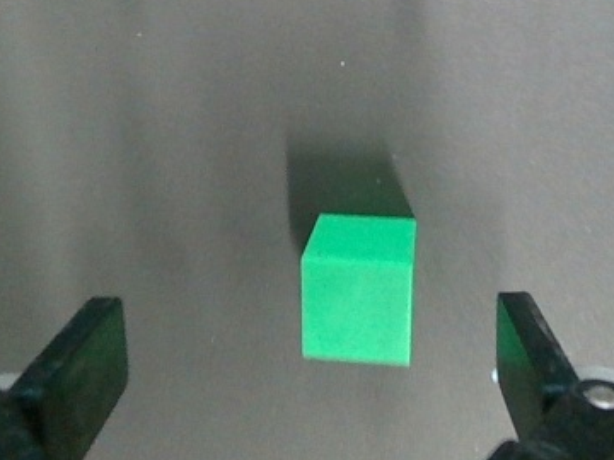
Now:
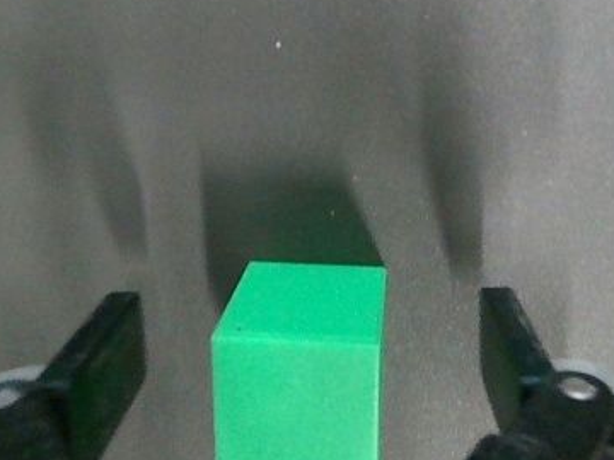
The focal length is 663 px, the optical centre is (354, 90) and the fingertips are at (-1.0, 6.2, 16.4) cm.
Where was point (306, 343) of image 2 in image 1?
[362, 264]
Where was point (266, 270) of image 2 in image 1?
[333, 219]
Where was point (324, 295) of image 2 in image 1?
[374, 235]
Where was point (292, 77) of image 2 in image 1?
[351, 85]
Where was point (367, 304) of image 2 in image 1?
[403, 242]
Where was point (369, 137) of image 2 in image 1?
[404, 128]
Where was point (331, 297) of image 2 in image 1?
[379, 236]
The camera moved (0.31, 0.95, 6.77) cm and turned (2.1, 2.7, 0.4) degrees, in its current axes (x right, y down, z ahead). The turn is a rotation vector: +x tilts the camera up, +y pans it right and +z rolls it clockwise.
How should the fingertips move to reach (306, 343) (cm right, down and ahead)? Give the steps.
Same point in image 1: (362, 264)
Lens distortion: small
With the camera's turn undone = (362, 264) rotated by (-2.1, -2.7, -0.4) degrees = (332, 290)
Parallax in y = 290 - 343 = -53 px
Pixels from centre = 290 - 90 = 200 px
Depth = (focal length * move down - pixels from centre * move ahead) / parallax = (663 * 0.95 - 200 * 6.77) / (-53) = (629.85 - 1354) / (-53) = -724.15 / (-53) = 13.7 cm
Right of the camera = (x - centre x) * depth / focal length = (306 - 354) * 13.7 / 663 = -1.0 cm
Down from the camera = (y - centre y) * depth / focal length = (343 - 90) * 13.7 / 663 = 5.2 cm
Offset = (right, down, depth) - fingertips = (-1.0, 5.2, 13.7) - (-1.0, 6.2, 16.4) = (0.0, -1.0, -2.7) cm
Would the fingertips close on that exact spot? maybe
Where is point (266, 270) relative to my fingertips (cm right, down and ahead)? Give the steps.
Same point in image 1: (333, 219)
Lens distortion: small
With the camera's turn undone = (333, 219) rotated by (-2.1, -2.7, -0.4) degrees = (302, 245)
Parallax in x = 302 - 266 = 36 px
Pixels from centre = 302 - 354 = -52 px
Depth = (focal length * move right - pixels from centre * move ahead) / parallax = (663 * 0.31 - (-52) * 6.77) / 36 = (205.53 - (-352.04)) / 36 = 557.57 / 36 = 15.5 cm
Right of the camera = (x - centre x) * depth / focal length = (266 - 354) * 15.5 / 663 = -2.1 cm
Down from the camera = (y - centre y) * depth / focal length = (270 - 90) * 15.5 / 663 = 4.2 cm
Offset = (right, down, depth) - fingertips = (-2.1, 4.2, 15.5) - (-1.0, 6.2, 16.4) = (-1.1, -2.0, -0.9) cm
Would the fingertips close on that exact spot? no
